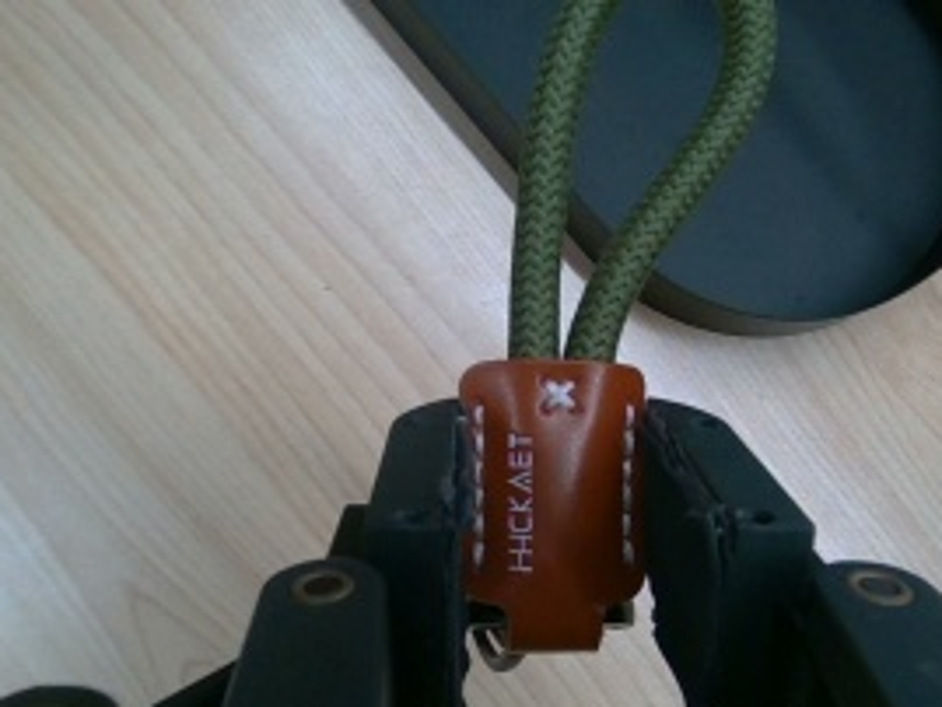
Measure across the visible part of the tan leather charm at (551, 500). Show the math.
True size ~ 3.6 cm
Endpoints: (551, 362), (551, 649)
Size in pixels = 649 - 362 = 287 px
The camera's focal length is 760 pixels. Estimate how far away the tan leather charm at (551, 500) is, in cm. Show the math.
Distance = focal length * true size / size in pixels = 760 * 3.6 / 287 = 9.5 cm
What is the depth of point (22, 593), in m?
0.239
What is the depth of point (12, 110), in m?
0.254
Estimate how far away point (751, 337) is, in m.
0.255
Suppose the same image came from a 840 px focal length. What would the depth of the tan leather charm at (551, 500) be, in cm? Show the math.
Distance = focal length * true size / size in pixels = 840 * 3.6 / 287 = 10.5 cm
